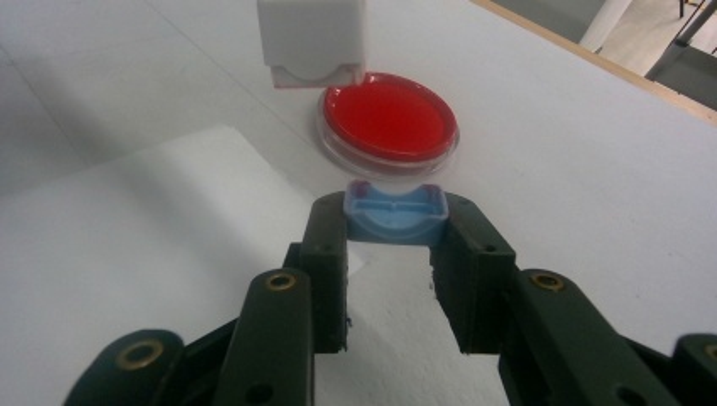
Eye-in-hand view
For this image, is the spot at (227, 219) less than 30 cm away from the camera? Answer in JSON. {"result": true}
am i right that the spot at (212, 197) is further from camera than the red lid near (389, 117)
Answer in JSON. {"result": false}
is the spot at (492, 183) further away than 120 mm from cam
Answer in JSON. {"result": true}
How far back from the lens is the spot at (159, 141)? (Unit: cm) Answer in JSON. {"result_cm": 17.6}
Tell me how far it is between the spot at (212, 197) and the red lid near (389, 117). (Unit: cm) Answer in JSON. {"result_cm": 10.1}
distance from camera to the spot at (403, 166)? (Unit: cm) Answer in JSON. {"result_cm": 18.1}
